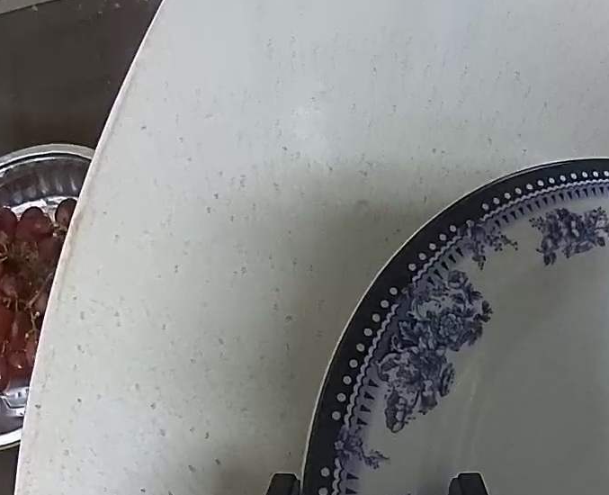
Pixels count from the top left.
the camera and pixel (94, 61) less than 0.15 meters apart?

no

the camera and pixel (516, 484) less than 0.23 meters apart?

yes

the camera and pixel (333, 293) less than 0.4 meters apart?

yes

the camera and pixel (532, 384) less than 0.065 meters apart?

no

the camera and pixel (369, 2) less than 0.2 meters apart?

no

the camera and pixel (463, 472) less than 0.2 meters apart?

yes

